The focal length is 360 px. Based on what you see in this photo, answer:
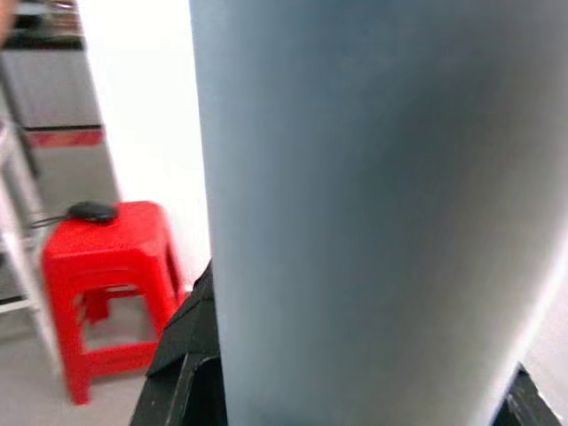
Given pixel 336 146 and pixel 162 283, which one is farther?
pixel 162 283

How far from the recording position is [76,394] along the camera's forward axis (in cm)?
87.0

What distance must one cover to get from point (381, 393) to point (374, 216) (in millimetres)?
32

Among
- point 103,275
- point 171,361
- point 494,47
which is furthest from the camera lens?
point 103,275

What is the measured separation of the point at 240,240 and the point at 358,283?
0.71 inches

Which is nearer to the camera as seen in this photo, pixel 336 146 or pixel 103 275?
pixel 336 146

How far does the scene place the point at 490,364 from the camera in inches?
2.29

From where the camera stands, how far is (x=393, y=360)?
55 millimetres

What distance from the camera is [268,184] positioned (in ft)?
0.155

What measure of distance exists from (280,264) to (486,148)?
3.0 centimetres

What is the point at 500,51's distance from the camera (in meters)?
0.040

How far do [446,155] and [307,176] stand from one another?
0.017 m

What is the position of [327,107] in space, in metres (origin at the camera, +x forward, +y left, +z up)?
(0.042, -0.005, 0.012)

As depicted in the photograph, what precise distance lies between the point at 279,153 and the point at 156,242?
0.885 meters

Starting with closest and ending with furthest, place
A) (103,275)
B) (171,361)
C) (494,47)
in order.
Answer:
(494,47) < (171,361) < (103,275)

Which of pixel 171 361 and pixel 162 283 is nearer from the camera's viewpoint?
pixel 171 361

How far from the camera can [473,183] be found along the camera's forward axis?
1.74 inches

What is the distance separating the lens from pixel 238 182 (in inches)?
1.95

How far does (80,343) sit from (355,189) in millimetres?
1040

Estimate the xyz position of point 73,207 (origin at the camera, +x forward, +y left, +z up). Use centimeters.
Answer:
(88.5, 52.4, 1.0)

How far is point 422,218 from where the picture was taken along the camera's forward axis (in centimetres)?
4.6

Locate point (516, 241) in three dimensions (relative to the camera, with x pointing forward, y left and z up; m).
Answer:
(0.048, -0.031, -0.004)

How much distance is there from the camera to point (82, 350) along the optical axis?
0.897m
